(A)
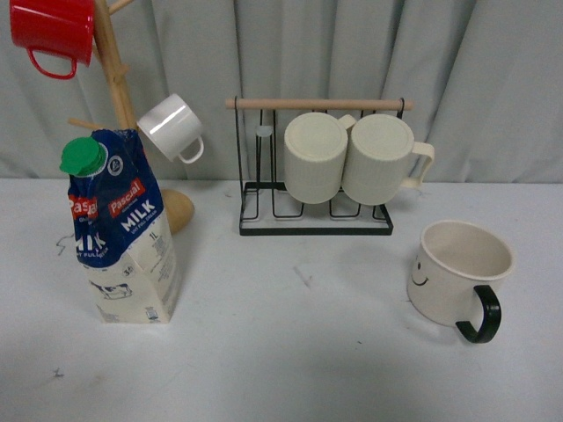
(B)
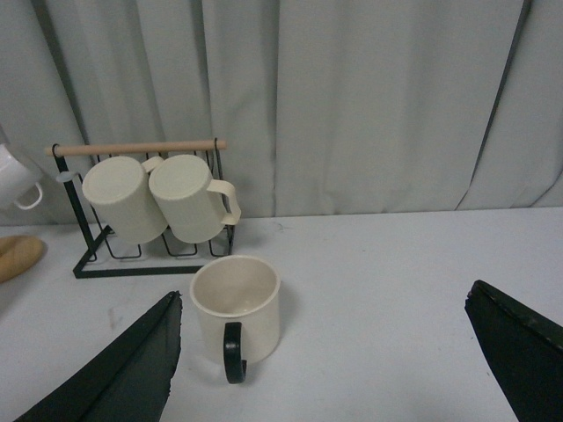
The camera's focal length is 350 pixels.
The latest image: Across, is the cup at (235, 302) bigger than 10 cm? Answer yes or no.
no
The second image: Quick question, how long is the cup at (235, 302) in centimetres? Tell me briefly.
Probably 11.8 cm.
